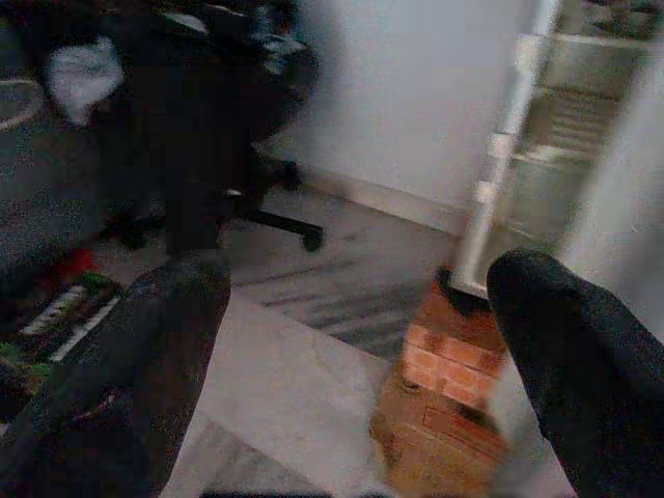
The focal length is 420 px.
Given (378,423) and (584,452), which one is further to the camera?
(378,423)

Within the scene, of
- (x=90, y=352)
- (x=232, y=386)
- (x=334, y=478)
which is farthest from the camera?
(x=232, y=386)

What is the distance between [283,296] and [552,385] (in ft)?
3.311

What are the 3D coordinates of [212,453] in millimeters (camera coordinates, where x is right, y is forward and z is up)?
(-231, 799, -385)

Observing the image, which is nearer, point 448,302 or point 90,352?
point 90,352

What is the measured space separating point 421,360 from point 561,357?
790 millimetres

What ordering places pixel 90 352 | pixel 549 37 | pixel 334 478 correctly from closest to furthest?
pixel 90 352 < pixel 549 37 < pixel 334 478

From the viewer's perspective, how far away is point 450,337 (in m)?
0.752

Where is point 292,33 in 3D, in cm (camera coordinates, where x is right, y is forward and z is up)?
(-10.2, 102.0, 52.2)

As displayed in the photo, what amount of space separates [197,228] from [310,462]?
0.497 metres

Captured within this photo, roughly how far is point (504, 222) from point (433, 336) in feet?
0.827

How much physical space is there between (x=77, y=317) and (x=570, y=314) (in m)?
0.954

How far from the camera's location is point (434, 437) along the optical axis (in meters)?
0.806

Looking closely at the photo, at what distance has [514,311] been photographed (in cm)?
9.2

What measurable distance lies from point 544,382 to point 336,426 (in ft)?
2.691

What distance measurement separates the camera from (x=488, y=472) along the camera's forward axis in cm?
76.1

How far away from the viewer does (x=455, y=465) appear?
76.9 centimetres

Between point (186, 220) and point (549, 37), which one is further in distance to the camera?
point (186, 220)

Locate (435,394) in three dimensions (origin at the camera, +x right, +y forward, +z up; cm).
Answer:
(20.6, 86.7, -29.7)

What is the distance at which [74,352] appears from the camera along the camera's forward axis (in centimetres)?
6.3

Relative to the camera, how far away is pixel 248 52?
2.681 feet

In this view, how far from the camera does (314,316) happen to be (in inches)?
40.30

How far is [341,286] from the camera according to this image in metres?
1.096
